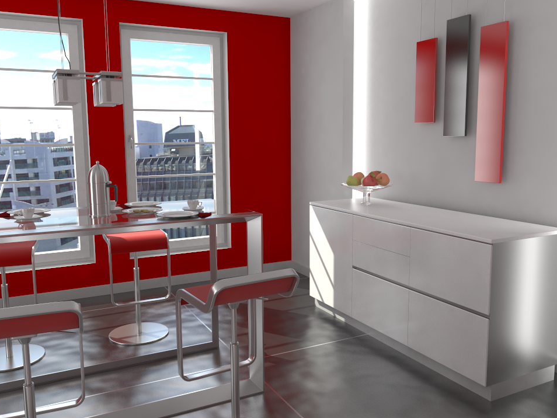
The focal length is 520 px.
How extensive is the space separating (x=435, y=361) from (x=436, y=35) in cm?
228

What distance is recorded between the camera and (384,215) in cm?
343

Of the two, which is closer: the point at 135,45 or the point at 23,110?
the point at 23,110

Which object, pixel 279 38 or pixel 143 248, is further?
pixel 279 38

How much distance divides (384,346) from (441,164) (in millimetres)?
1380

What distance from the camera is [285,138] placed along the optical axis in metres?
5.36

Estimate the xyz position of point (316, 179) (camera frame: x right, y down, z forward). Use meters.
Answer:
(0.36, -0.28, 4.99)

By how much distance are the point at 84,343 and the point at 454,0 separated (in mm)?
3497

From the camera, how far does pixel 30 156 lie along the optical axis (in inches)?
173

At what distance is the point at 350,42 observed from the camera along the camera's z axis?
447cm

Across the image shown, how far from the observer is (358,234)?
143 inches

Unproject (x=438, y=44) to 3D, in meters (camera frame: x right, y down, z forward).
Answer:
(1.16, -1.20, 3.74)

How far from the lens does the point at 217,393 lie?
281 cm

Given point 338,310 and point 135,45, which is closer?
point 338,310

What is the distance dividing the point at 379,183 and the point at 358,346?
1221mm

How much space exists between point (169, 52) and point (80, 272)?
2159 millimetres

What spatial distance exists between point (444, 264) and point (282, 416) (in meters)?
1.21

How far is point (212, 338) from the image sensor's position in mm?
3469

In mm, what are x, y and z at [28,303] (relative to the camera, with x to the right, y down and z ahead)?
(-2118, 798, 4405)

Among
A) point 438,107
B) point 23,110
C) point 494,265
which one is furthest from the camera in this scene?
point 23,110

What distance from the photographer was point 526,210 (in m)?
3.20

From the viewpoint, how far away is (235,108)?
507 centimetres

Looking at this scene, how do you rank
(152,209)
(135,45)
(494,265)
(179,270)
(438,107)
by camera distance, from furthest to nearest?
1. (179,270)
2. (135,45)
3. (438,107)
4. (152,209)
5. (494,265)
